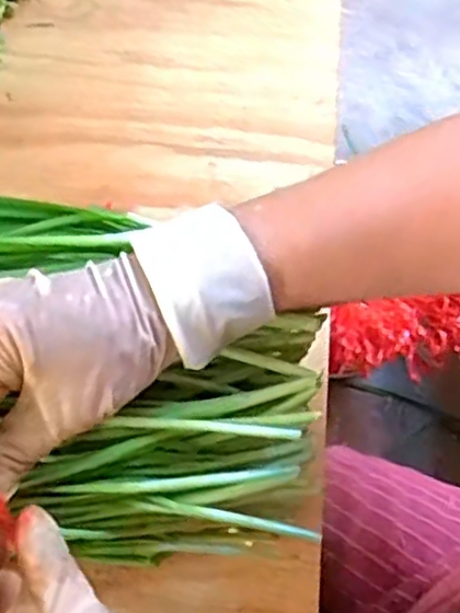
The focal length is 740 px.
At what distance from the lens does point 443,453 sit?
0.98 metres

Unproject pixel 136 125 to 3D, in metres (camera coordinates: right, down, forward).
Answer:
(-0.066, -0.125, 0.523)

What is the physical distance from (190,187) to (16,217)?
0.14 meters

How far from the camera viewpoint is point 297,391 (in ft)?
1.01

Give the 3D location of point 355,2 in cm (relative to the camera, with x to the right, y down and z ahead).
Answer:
(23.8, -58.1, 148.7)

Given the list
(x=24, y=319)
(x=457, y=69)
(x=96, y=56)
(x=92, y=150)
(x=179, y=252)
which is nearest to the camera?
(x=24, y=319)

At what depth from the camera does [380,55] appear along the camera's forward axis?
4.623 ft

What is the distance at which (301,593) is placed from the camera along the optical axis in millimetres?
354

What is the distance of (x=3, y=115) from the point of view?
1.712 ft

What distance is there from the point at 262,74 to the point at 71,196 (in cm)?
17.2

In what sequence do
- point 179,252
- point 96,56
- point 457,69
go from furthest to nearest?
point 457,69, point 96,56, point 179,252

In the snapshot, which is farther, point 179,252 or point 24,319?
point 179,252

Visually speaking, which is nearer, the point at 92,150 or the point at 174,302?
the point at 174,302

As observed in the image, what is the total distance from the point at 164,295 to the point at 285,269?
45 mm

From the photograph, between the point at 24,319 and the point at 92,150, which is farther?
the point at 92,150

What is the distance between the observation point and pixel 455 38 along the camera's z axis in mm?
1464

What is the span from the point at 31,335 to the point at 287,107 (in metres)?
0.35

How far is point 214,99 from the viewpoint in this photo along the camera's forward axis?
0.54 metres

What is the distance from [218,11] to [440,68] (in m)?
0.93

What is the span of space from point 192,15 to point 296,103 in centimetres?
12.1

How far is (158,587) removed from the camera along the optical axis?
0.35m

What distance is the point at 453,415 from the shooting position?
99.7 cm

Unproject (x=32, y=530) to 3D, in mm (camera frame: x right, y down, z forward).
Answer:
(-75, 85, 272)
